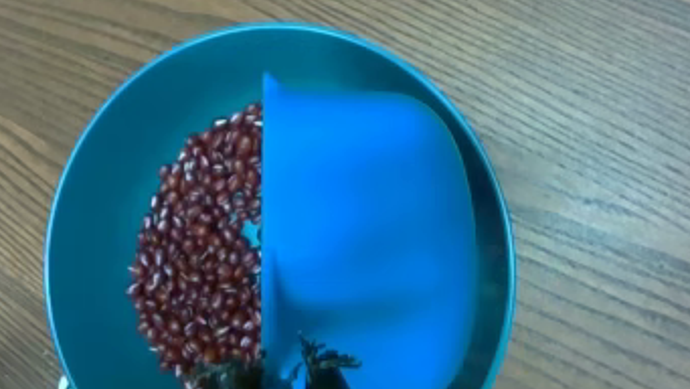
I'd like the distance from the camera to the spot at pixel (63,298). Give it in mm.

240

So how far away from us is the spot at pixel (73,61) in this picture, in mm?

355

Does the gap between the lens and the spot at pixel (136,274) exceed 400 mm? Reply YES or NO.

NO

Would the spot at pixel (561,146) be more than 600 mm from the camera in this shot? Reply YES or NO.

NO

